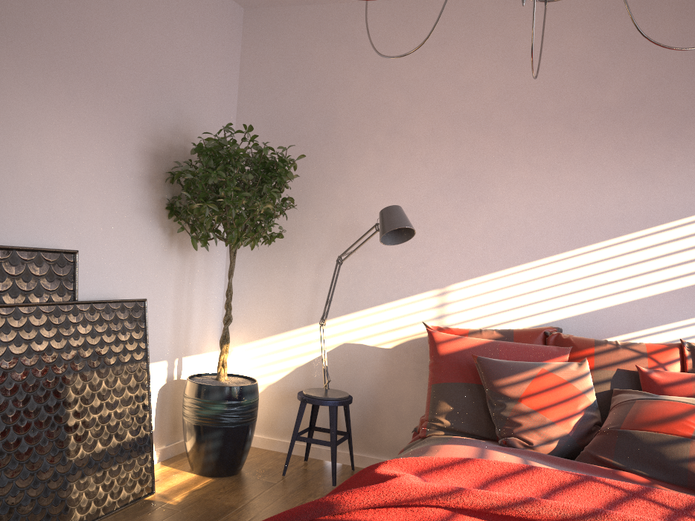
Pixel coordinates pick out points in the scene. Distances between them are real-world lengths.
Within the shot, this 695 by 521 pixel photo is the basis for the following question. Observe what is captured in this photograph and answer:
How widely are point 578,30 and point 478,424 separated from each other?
7.46 ft

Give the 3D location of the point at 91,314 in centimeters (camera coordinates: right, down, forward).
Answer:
(-119, 25, 305)

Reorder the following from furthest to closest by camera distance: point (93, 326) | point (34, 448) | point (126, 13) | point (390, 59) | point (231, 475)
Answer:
point (390, 59) > point (231, 475) > point (126, 13) > point (93, 326) > point (34, 448)

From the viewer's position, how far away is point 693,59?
3577 mm

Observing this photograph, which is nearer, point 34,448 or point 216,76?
point 34,448

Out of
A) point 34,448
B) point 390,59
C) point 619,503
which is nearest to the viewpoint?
point 619,503

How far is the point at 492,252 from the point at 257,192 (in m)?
1.41

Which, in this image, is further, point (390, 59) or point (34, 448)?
point (390, 59)

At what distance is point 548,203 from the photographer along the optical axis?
3.80 meters

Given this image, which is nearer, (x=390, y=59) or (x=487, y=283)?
(x=487, y=283)

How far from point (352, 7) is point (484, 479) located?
3.12 m

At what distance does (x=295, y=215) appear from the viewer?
170 inches

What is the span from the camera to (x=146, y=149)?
3.62 m

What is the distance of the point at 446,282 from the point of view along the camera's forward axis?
3.98m

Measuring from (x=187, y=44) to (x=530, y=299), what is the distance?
8.16ft

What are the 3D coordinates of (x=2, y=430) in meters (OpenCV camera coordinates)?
(-1.35, 0.67, 2.54)

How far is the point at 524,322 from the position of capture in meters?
3.82

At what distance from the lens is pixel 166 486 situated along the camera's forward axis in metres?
3.49

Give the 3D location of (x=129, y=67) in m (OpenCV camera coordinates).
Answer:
(-1.12, -0.99, 3.46)

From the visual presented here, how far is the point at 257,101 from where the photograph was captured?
4447 millimetres

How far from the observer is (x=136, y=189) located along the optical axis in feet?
11.7

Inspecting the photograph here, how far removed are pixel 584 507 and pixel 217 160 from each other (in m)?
2.46

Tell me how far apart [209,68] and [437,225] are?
1708mm
